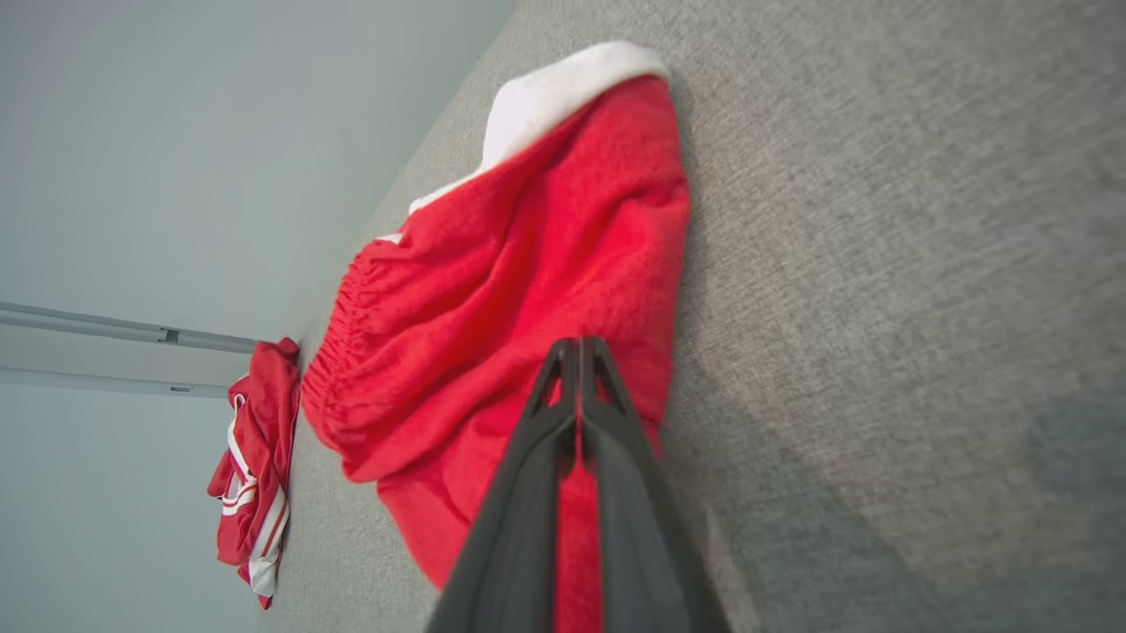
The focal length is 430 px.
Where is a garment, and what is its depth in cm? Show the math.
Pixel: (248, 484)
Opposite edges: (241, 576), (262, 342)
Span in the image = √((262 − 241)² + (576 − 342)²) = 235 px
Actual span ≈ 21.2 cm
Depth = focal length × actual span ÷ span in the image = 430 × 21.2 ÷ 235 = 38.8 cm
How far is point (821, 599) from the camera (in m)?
0.088
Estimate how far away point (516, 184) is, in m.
0.136
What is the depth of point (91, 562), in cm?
62.1
